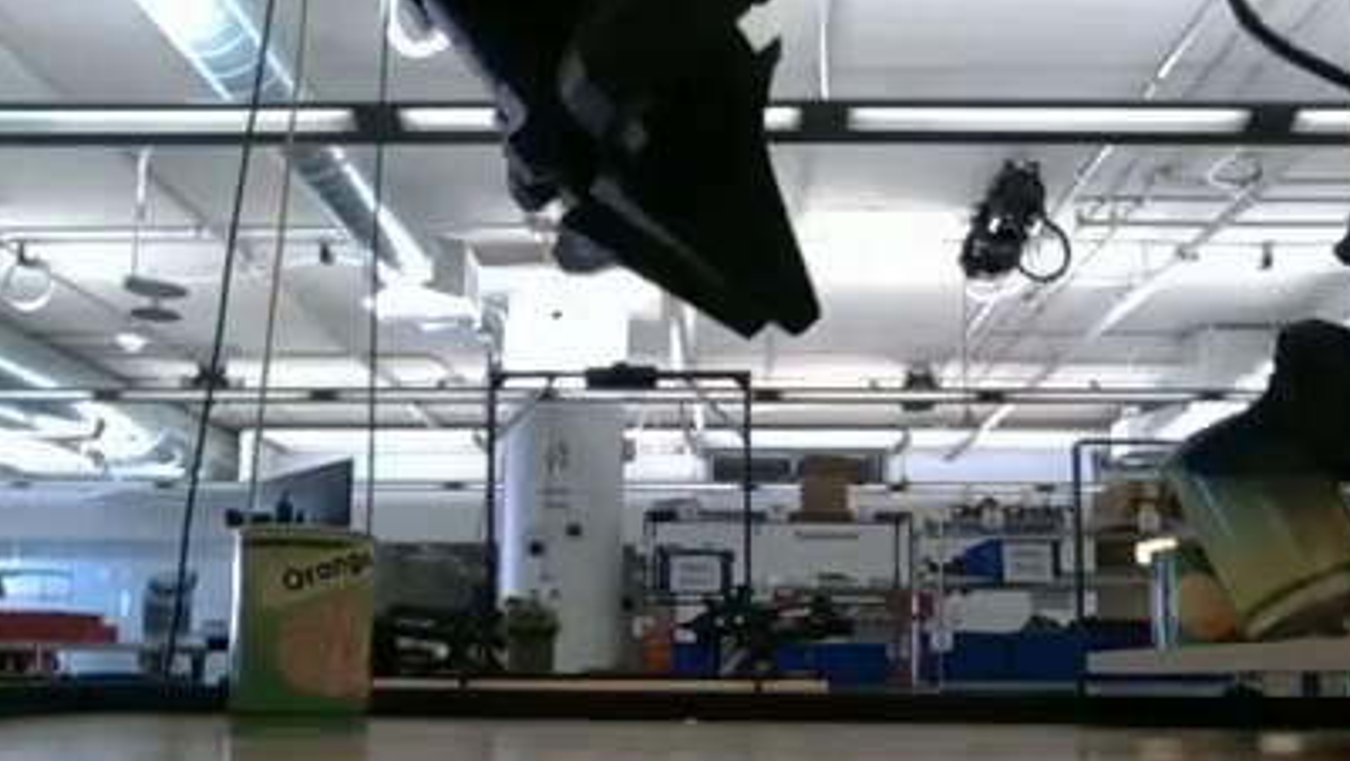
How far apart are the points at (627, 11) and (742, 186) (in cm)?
7.5
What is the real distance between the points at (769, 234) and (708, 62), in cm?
5.1
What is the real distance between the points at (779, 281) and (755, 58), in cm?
6.2
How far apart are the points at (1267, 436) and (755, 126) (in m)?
0.311
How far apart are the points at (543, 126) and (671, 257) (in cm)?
6.6
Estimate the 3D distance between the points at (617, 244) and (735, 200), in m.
0.070
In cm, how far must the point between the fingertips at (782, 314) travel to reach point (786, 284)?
3.3
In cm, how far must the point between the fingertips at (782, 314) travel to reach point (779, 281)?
3.5
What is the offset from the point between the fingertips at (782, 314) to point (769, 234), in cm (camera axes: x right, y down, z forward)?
-0.7, -1.4, -4.1
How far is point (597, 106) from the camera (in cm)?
24.4
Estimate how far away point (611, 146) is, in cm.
36.3
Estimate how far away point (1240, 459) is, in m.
0.498
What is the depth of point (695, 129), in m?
0.300
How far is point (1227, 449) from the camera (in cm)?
50.5
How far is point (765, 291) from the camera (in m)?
0.318
